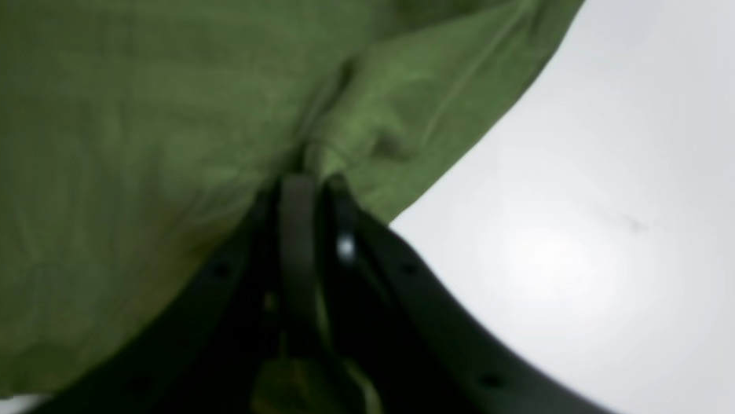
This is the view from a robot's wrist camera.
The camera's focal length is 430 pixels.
**Question:** Please give distance of the spot at 177,346 from the spot at 184,342. Answer in metres.
**Answer:** 0.001 meters.

**Question:** hey which is further back, the spot at 177,346 or the spot at 650,383
**Answer:** The spot at 650,383.

**Question:** How far does the camera sit from the spot at 184,342, in metres?
**Answer:** 0.062 meters.

**Question:** Calculate the distance from the spot at 539,316 to the spot at 491,383. Answer in metres.
**Answer:** 0.159 meters.

**Question:** depth check: the spot at 539,316 vs the spot at 459,363, which is farther
**Answer:** The spot at 539,316.

**Question:** Can you tell how far the spot at 491,383 is from the camera, in metres?
**Answer:** 0.060 meters.

**Question:** Find the real distance, not the image one, between the spot at 650,383 and the spot at 459,363. Answer in metres.
**Answer:** 0.188 meters.

